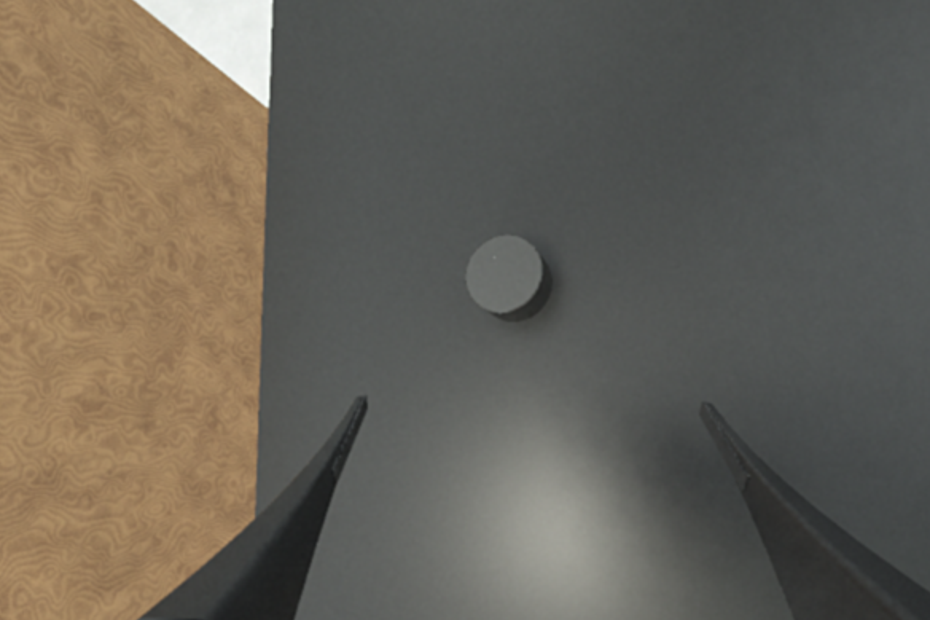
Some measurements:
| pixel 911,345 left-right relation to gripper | right |
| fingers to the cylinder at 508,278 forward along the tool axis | 13 cm |
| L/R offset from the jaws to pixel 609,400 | right by 4 cm |
